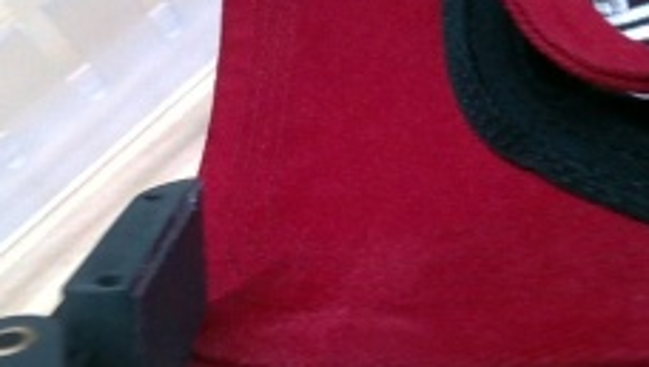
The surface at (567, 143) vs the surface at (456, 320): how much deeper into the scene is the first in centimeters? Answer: 3.8 cm
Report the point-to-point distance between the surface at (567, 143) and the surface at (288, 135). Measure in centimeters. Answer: 8.0 cm
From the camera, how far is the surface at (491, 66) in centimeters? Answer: 16.9 cm
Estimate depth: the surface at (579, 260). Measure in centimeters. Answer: 9.8 cm
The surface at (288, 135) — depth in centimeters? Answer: 18.2 cm
